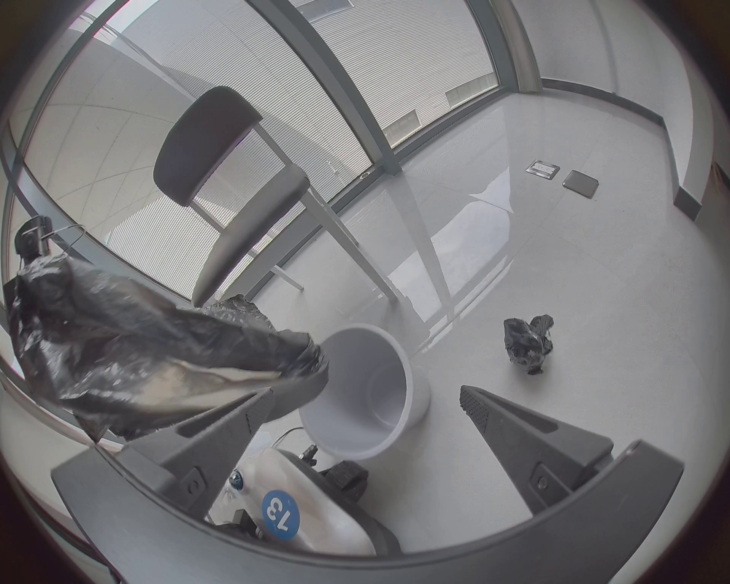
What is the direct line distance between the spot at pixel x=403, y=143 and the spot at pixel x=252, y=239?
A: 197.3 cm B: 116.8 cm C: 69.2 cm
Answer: B
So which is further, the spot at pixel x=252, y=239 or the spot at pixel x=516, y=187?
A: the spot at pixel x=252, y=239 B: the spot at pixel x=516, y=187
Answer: B
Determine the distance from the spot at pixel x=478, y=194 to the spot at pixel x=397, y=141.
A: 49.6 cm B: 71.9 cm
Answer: B
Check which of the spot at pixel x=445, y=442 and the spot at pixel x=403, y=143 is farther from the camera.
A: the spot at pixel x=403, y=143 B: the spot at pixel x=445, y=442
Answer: A
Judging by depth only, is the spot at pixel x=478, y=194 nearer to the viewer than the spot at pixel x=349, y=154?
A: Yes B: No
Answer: A
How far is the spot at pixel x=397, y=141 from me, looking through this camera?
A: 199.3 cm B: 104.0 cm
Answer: B
